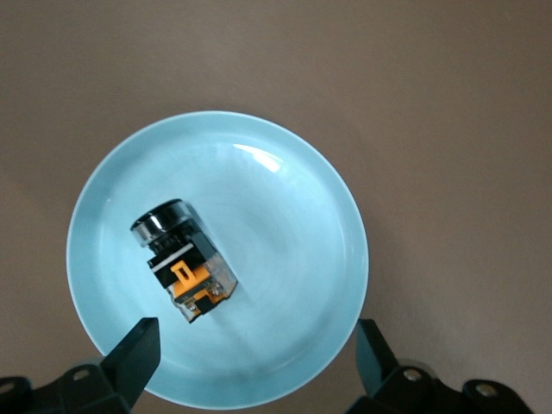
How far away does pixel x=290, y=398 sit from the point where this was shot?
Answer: About 22.9 centimeters.
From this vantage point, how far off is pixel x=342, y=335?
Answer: About 20.7 centimeters.
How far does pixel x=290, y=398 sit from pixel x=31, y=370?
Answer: About 18.1 centimeters.
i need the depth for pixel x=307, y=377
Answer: About 20.8 centimeters.
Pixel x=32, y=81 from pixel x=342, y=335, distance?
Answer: About 25.8 centimeters.
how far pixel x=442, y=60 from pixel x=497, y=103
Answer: About 4.4 centimeters.
